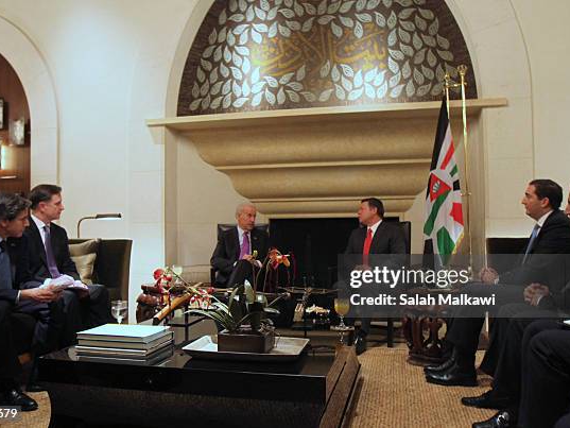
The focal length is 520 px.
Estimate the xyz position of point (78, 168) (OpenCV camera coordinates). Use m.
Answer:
(-1.93, -0.43, 4.78)

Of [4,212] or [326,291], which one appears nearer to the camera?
[4,212]

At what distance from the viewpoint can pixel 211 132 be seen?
4.64m

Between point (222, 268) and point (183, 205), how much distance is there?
3.32 ft

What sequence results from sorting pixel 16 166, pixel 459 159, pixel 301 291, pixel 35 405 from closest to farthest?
pixel 35 405
pixel 301 291
pixel 459 159
pixel 16 166

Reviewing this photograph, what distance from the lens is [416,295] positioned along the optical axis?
10.8 feet

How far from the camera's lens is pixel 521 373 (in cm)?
207

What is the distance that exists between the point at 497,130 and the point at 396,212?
1.10m

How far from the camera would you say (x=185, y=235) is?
4.78 m

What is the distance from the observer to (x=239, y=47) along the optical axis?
4777mm

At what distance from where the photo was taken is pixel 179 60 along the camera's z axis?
4.62 meters

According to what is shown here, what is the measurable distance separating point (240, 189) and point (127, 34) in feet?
5.67

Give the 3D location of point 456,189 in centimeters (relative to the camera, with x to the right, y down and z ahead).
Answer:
(123, -17, 370)

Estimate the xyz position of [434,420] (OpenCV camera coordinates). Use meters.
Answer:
(0.65, 0.90, 2.26)

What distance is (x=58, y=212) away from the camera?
314cm

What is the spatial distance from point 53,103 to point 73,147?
1.49 feet

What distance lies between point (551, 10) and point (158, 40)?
3.20 metres

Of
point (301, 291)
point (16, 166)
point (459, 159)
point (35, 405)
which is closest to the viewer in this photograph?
point (35, 405)

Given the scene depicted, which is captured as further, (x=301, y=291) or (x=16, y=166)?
(x=16, y=166)

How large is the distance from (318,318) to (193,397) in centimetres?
120

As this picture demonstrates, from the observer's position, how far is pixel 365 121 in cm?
434

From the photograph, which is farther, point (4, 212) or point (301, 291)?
point (301, 291)

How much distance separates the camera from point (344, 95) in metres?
4.55
